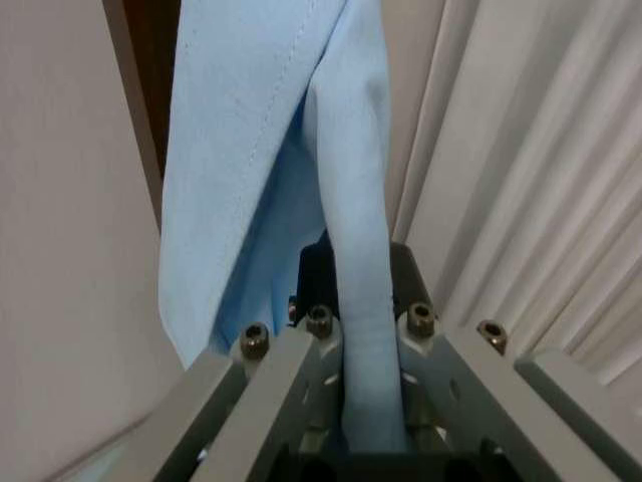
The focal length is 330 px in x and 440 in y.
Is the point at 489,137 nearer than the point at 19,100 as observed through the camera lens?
No

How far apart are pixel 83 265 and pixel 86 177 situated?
0.07m

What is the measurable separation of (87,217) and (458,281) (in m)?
0.52

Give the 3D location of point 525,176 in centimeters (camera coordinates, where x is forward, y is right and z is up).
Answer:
(42.4, 27.5, 6.7)

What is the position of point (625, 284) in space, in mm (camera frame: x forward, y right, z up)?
(402, 388, -39)

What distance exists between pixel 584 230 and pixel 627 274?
0.06 meters

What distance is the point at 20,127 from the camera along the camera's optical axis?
0.25 meters

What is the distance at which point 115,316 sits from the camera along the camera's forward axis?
1.203 feet

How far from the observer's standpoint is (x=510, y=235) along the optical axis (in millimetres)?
459

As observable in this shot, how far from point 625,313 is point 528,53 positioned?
11.02 inches

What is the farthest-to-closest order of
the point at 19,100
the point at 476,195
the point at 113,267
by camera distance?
the point at 476,195 → the point at 113,267 → the point at 19,100

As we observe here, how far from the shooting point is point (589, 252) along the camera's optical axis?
0.41m

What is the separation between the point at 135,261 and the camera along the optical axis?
35.3 centimetres

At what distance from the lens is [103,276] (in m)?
0.34

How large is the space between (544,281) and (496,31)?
10.37 inches

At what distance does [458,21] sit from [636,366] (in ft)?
1.38

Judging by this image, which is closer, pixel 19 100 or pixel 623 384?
pixel 19 100

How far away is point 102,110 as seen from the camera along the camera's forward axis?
0.911 ft

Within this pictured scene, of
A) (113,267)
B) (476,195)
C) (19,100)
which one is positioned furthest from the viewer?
(476,195)

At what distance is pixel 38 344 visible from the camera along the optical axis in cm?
32.8

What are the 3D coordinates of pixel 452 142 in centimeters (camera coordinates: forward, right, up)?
(50.3, 21.1, 11.8)

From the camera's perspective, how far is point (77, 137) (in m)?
0.28
